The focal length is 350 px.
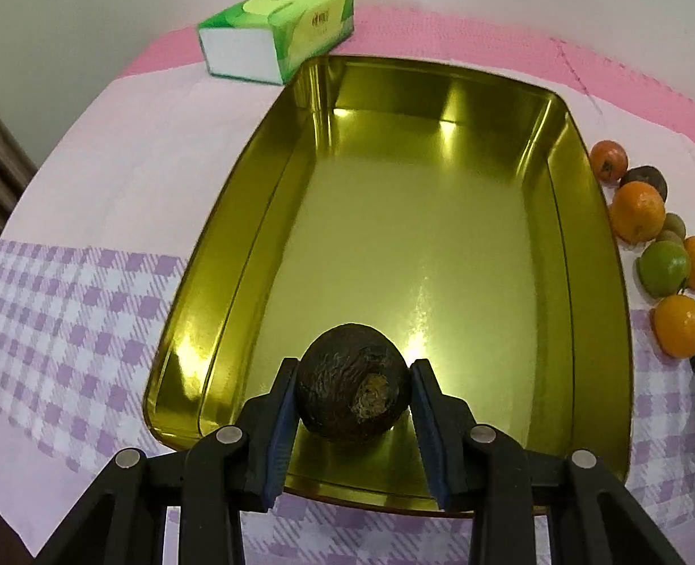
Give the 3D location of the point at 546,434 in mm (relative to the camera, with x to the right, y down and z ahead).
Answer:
(93, 72, 134)

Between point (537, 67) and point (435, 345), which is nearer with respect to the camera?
point (435, 345)

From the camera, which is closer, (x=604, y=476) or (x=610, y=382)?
(x=604, y=476)

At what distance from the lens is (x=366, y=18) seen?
342mm

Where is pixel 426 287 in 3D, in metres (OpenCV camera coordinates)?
(0.039, 0.003, 0.172)

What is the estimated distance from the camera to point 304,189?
204 mm

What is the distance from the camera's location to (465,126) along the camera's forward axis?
0.695ft

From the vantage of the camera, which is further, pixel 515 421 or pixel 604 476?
pixel 515 421

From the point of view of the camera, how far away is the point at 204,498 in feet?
0.185

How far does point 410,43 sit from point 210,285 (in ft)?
1.074

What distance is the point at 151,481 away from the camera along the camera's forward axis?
0.063 metres

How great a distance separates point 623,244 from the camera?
7.06 inches

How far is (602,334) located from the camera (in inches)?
5.04

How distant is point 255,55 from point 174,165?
4.72 inches

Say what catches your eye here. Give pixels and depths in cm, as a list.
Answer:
- gold toffee tin [600,257]: 13.7 cm
- dark wrinkled passion fruit [353,383]: 10.2 cm
- green tissue pack [276,30]: 22.0 cm

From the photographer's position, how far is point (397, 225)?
0.190m

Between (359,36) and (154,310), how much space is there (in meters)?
0.341

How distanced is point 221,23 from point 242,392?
0.963 ft
